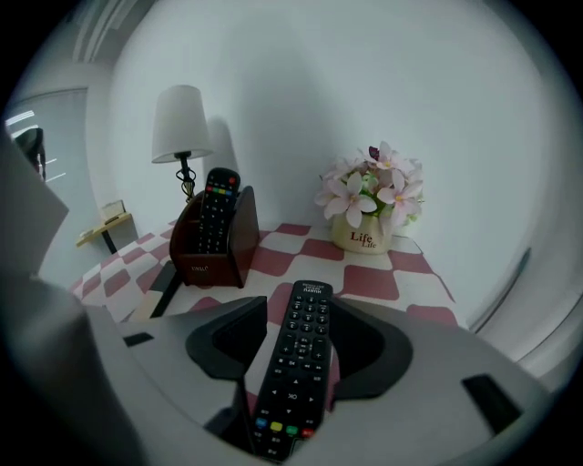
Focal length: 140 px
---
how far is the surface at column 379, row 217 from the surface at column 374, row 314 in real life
7.3 inches.
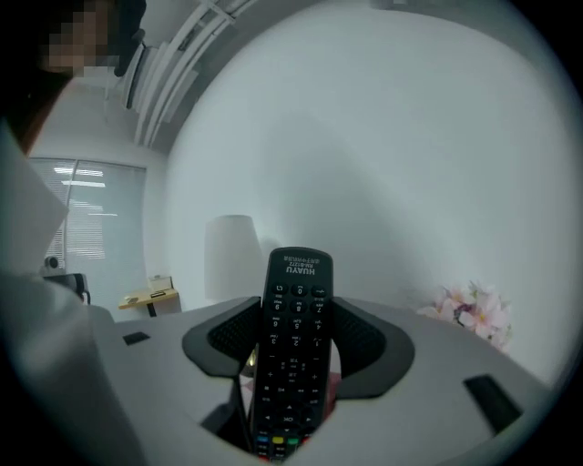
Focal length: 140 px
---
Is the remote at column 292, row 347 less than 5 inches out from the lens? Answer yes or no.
Yes.
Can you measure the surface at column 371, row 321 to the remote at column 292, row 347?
2.4 inches.
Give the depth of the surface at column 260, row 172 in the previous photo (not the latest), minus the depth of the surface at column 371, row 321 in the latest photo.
11.2 inches.
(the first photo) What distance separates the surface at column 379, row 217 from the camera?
8.1 inches.
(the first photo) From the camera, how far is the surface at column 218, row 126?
12.4 inches.
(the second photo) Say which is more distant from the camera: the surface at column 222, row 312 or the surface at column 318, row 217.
The surface at column 318, row 217.
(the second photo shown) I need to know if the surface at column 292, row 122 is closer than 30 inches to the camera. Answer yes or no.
Yes.
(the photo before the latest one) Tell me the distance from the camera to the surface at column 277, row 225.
15.0 inches.
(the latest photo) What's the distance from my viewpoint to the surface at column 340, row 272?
11.1 inches.
